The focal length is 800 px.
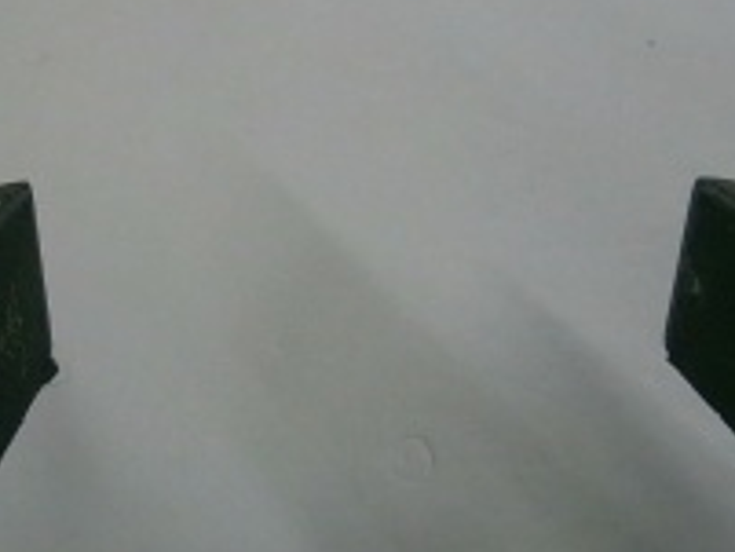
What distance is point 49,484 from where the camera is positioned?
0.132 meters

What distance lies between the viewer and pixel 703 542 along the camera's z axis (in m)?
0.116

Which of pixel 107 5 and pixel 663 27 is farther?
pixel 107 5

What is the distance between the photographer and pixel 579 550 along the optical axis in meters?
0.118

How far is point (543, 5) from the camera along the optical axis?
0.162 m

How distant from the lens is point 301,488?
12.6 centimetres

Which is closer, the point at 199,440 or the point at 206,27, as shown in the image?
the point at 199,440

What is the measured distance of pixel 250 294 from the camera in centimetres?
14.2

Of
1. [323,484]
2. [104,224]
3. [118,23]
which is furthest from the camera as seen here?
[118,23]

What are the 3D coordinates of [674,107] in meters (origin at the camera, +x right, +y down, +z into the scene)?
(0.055, -0.031, 0.148)

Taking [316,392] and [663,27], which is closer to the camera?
[316,392]

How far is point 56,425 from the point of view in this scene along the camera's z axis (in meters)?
0.136

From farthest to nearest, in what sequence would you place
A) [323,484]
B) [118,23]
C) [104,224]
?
[118,23]
[104,224]
[323,484]

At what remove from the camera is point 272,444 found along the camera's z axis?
0.130 metres

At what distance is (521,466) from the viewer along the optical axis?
124 mm

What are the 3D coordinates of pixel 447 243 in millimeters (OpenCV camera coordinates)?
(14, -6, 142)

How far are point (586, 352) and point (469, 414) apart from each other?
21 mm

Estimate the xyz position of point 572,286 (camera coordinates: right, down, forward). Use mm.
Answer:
(34, 2, 135)

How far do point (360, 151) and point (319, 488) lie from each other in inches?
2.50

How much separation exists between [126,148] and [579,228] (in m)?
0.091

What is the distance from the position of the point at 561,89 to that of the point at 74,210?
0.322ft

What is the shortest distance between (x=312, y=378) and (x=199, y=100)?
0.067 metres

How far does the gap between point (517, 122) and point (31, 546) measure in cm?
11.3
